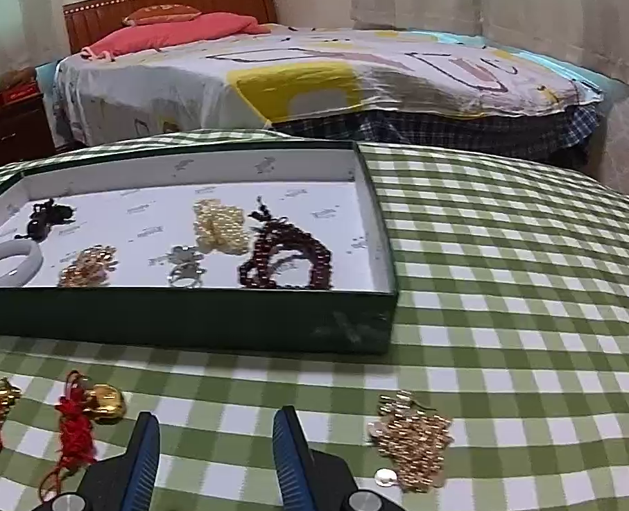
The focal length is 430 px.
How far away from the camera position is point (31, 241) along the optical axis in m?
0.268

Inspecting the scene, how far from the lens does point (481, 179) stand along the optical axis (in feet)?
1.264

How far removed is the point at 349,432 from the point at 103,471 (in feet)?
0.334

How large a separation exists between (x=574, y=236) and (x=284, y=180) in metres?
0.253

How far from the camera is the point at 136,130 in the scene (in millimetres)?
899

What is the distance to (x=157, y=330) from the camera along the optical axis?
0.186 m

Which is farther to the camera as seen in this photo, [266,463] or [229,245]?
[229,245]

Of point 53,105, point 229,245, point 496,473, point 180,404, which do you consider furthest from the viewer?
point 53,105

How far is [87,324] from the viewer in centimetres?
18.6

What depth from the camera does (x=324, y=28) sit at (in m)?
2.334

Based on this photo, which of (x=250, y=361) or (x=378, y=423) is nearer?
(x=378, y=423)

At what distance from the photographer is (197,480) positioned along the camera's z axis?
133 mm

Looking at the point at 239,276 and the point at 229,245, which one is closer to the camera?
the point at 239,276

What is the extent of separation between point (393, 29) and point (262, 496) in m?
2.164

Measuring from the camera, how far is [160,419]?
0.156 m

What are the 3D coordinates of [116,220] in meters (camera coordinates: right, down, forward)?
(-0.153, -0.031, 0.308)

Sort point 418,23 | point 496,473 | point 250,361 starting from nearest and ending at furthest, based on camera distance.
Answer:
point 496,473, point 250,361, point 418,23

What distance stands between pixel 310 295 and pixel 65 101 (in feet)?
7.084

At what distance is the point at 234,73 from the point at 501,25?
142.5 centimetres

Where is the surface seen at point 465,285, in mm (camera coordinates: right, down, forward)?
(91, 15, 243)

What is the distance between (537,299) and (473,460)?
12.6 cm

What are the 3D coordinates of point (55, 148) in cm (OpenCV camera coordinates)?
(-129.0, -60.6, 186.6)

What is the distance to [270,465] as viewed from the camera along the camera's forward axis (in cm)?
14.1
